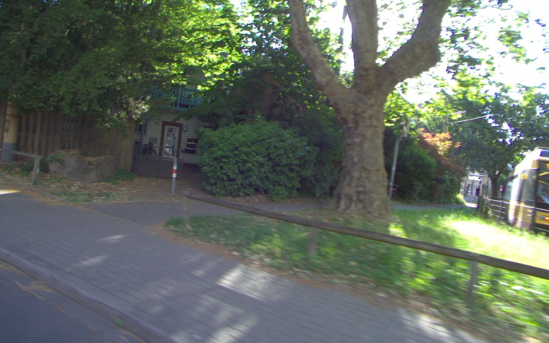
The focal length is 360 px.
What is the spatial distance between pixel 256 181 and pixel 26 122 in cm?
755

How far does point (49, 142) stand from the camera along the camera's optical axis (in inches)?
447

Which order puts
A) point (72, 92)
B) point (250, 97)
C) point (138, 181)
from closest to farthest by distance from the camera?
point (72, 92) < point (138, 181) < point (250, 97)

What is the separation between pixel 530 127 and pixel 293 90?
97.8ft

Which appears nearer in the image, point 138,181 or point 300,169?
point 138,181

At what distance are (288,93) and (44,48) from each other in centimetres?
838

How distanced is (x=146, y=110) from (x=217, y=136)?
84.6 inches

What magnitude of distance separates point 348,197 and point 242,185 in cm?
301

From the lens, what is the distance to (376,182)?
377 inches

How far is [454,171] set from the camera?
24777 mm

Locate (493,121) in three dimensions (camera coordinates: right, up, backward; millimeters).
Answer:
(22324, 4920, -36720)

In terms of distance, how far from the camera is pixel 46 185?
822 cm

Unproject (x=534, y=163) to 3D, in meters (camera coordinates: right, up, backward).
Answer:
(9.60, 0.27, -13.32)

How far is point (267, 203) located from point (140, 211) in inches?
173

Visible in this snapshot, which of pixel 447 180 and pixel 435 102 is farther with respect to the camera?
pixel 447 180

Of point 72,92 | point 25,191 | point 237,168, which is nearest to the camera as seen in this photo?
point 25,191

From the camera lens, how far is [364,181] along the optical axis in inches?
381

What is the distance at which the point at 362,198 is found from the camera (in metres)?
9.61

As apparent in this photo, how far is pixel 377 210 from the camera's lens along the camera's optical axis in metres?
9.32

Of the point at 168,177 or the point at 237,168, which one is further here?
the point at 168,177

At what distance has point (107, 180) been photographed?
10.0 meters

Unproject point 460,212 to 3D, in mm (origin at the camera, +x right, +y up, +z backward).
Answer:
(9247, -1975, -17952)

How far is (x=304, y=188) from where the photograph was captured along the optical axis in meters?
13.3
